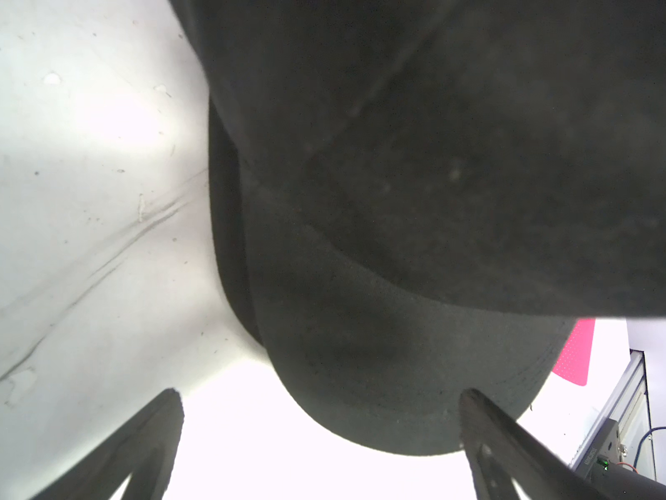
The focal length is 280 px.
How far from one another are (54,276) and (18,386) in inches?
1.35

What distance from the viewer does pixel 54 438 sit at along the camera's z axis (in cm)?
9.3

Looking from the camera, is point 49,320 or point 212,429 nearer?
point 49,320

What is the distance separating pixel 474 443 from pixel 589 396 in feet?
1.44

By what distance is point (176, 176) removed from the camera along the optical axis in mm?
117

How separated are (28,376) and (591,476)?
523 mm

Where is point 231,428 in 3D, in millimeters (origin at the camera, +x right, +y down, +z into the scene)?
(-46, 75, 126)

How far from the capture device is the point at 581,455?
1.183 feet

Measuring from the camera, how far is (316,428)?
5.95 inches

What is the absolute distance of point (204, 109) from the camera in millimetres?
124

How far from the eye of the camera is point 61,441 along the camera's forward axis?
0.309 feet

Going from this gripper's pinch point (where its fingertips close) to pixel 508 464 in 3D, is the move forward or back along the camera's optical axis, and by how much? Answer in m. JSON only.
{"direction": "back", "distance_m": 0.020}

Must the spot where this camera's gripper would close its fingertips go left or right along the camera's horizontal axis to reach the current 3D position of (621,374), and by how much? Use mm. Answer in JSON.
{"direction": "right", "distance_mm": 471}

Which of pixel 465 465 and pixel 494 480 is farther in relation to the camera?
pixel 465 465

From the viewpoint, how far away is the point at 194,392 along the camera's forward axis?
0.388 ft

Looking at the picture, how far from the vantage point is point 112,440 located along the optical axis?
69 millimetres

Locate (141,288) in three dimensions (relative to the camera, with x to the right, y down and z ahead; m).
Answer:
(-0.076, 0.014, 0.109)

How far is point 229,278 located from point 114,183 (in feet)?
0.18

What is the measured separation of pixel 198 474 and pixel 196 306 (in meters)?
0.07

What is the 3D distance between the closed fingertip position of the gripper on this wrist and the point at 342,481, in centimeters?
9.6

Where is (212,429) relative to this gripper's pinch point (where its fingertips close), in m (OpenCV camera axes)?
(-0.050, 0.024, 0.026)

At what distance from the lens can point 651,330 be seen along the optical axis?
53.6 cm

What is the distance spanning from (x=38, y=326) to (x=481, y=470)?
0.15m

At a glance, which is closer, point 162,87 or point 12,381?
point 12,381

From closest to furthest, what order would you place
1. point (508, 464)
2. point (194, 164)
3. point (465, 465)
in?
point (508, 464)
point (194, 164)
point (465, 465)

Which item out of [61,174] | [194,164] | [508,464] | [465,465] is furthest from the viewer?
[465,465]

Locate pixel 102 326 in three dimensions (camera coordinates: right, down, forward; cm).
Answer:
(-8.6, 2.6, 10.2)
